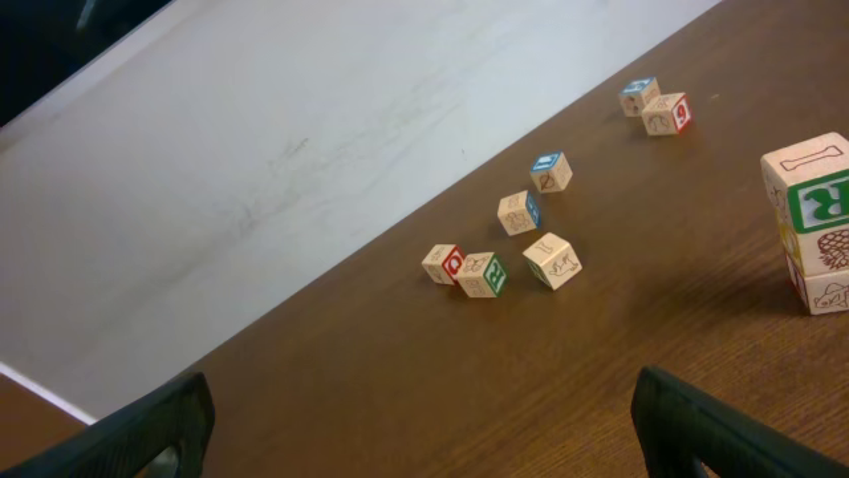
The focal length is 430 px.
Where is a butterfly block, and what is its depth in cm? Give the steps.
Location: (552, 259)
Edge pixels: (537, 240), (568, 279)
Size in pixels = √((568 − 537)² + (279 − 240)²) = 50 px
Physical size ≈ 4.0 cm
Distance = focal length × physical size ÷ size in pixels = 430 × 4.0 ÷ 50 = 34.4 cm
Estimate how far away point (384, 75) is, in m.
0.560
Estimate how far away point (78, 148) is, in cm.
52.1
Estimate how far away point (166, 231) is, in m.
0.577
